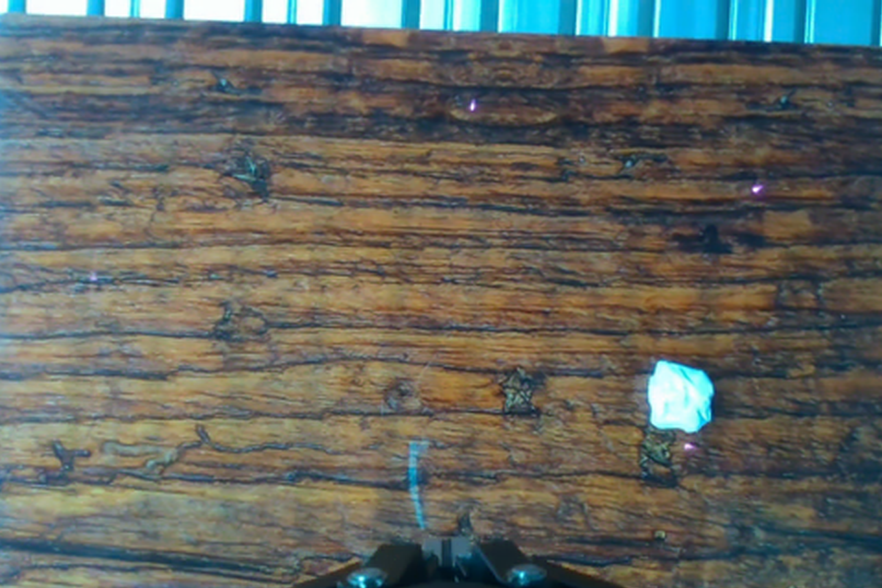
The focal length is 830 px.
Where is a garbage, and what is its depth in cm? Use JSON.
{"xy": [678, 399], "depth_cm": 42.7}
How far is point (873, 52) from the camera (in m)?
0.43
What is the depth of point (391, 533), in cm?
42.6
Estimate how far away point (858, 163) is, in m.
0.43
